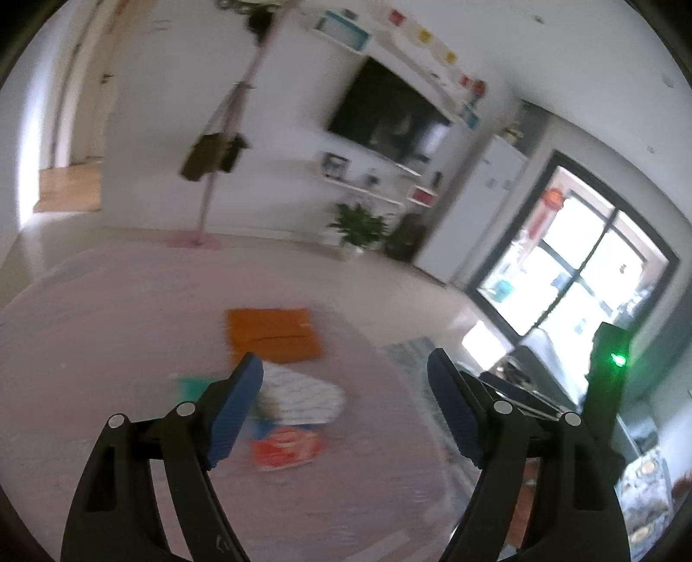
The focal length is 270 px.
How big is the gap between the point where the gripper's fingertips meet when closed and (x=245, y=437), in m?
0.14

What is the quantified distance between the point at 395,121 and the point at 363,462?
6.415 ft

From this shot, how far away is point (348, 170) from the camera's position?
69.96 inches

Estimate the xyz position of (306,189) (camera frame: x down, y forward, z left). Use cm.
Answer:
(-66.9, 172.0, 26.9)

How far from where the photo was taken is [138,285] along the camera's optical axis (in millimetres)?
236

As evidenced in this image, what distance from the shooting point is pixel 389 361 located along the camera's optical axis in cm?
33.9

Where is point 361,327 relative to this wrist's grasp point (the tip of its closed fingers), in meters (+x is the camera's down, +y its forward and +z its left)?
(0.200, 1.421, -0.091)

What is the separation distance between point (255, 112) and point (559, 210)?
12.247 feet

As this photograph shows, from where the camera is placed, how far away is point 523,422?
61 millimetres

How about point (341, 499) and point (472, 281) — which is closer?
point (341, 499)

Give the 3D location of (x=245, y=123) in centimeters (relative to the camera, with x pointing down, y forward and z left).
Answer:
(-91.1, 120.5, 56.2)

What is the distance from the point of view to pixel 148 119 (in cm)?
87.2

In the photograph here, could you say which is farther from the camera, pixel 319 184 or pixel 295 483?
pixel 319 184

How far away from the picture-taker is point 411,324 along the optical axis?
6.006 ft

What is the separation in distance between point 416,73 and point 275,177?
1275 millimetres

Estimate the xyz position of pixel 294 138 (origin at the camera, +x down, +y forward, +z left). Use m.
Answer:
(-0.904, 1.420, 0.313)

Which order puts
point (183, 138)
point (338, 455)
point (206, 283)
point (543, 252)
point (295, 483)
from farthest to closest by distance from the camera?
point (543, 252)
point (183, 138)
point (206, 283)
point (338, 455)
point (295, 483)

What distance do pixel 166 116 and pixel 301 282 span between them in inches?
50.22

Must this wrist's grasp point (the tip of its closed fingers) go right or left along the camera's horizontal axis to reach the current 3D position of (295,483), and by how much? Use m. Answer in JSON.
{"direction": "left", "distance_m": 0.042}

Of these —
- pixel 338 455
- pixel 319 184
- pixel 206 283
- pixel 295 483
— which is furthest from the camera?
pixel 319 184

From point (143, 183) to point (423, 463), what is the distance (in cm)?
167.0

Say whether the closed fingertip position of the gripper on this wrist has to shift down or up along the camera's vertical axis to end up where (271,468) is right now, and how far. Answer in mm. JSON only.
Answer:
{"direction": "down", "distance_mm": 114}

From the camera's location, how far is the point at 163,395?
0.571 ft

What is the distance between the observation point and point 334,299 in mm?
1645

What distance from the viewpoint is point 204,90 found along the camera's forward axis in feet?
3.06

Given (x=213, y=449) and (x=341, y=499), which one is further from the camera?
(x=341, y=499)

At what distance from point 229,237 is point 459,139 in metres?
2.15
